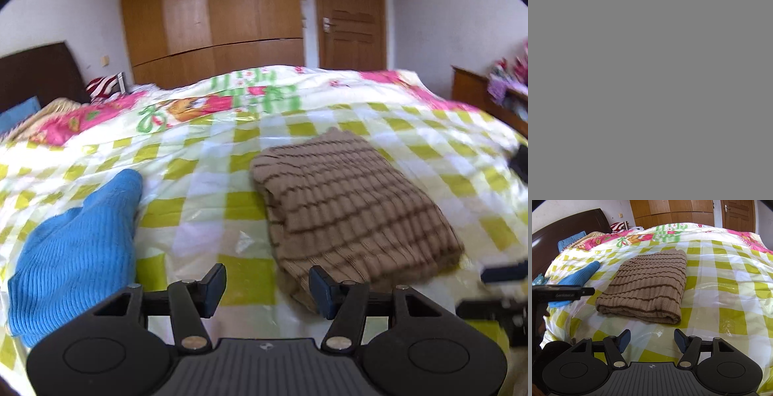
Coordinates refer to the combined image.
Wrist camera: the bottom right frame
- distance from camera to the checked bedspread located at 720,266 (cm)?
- roughly 28.8 centimetres
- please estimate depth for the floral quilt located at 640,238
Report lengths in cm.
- roughly 65.0 centimetres
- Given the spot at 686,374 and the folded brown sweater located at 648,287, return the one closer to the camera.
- the spot at 686,374
